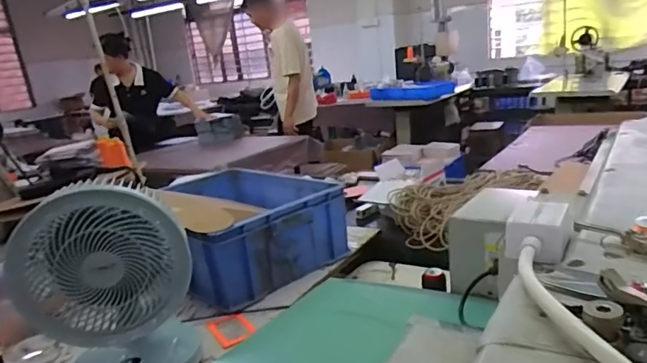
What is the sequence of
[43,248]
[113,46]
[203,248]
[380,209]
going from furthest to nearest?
[113,46]
[380,209]
[203,248]
[43,248]

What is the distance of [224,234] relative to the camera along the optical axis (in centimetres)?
89.6

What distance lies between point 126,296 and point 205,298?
0.280 metres

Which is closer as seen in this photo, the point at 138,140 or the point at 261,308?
the point at 261,308

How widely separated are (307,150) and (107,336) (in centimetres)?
204.2

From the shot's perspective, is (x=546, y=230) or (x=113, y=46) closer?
(x=546, y=230)

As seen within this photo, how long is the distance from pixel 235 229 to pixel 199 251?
7.9 cm

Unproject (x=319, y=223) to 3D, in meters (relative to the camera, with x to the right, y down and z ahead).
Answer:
(-0.007, 0.088, 1.033)

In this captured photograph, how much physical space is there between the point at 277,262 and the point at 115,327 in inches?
13.29

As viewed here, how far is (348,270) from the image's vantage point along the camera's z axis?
1149mm

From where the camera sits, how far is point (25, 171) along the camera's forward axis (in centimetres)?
219.5

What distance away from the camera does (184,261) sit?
70.6 cm

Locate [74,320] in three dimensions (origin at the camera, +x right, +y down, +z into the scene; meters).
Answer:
(-0.349, 0.197, 0.711)

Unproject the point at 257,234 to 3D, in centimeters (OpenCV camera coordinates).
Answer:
(-12.2, 9.8, 92.4)

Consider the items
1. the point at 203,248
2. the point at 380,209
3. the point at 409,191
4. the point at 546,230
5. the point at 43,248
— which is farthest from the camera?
the point at 380,209

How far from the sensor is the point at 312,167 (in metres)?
2.843

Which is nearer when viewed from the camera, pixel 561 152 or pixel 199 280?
pixel 199 280

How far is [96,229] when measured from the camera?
0.667 m

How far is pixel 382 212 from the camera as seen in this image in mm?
1452

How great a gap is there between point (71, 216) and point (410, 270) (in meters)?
0.754

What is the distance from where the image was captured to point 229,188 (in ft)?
4.446

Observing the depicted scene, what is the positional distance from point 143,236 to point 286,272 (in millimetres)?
357

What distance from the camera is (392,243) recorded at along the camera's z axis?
1187 mm
